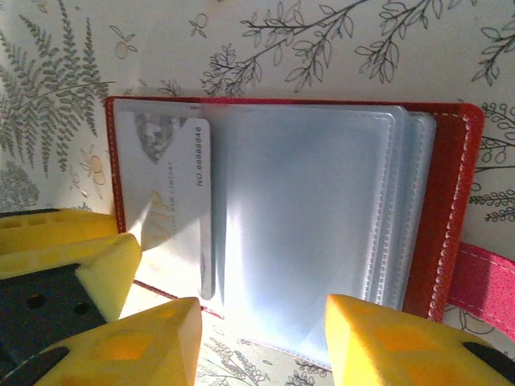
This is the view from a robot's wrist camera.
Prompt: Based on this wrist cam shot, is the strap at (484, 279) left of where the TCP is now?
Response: No

